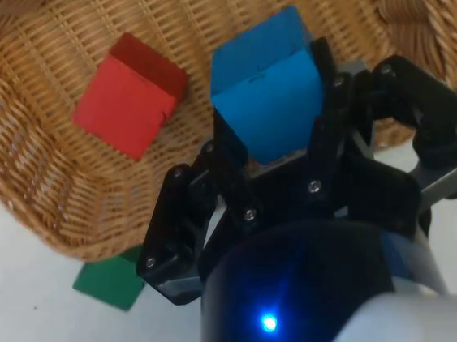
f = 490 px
The red block near <135, 91> is roughly 46 millimeters across.
